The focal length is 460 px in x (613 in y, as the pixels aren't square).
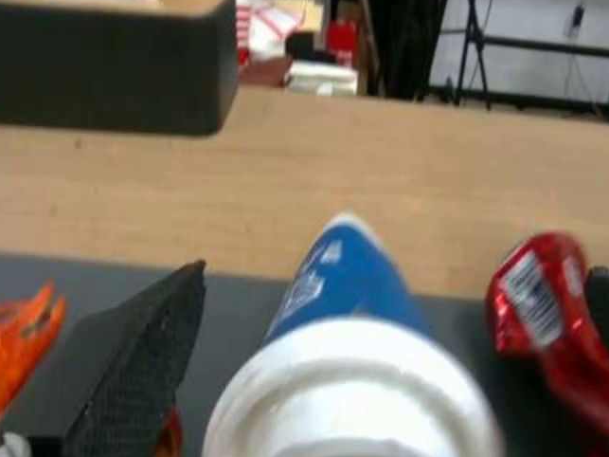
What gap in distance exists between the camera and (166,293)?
0.102 meters

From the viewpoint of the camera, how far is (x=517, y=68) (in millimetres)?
2172

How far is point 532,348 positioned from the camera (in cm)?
20.0

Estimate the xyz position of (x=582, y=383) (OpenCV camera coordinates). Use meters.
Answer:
(0.113, 0.047, 0.172)

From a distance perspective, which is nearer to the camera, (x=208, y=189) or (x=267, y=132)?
(x=208, y=189)

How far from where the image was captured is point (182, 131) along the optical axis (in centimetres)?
40.7

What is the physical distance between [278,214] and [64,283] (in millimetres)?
134

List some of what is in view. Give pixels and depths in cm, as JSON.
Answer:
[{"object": "crushed red can", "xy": [581, 388], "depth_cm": 17.1}, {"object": "cup", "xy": [352, 446], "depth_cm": 11.4}]

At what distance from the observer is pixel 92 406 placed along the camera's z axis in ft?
0.245

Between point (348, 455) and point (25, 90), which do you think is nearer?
point (348, 455)

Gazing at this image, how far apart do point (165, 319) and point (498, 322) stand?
6.87 inches

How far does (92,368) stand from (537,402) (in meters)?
0.206

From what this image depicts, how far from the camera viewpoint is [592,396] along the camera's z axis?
0.165 m

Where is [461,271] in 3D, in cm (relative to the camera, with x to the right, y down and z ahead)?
(10.1, 2.1, 28.5)

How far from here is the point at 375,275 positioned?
172mm

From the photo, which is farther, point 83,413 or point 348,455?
point 348,455

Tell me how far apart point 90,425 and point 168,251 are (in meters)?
0.234

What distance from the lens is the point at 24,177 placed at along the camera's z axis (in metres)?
0.361
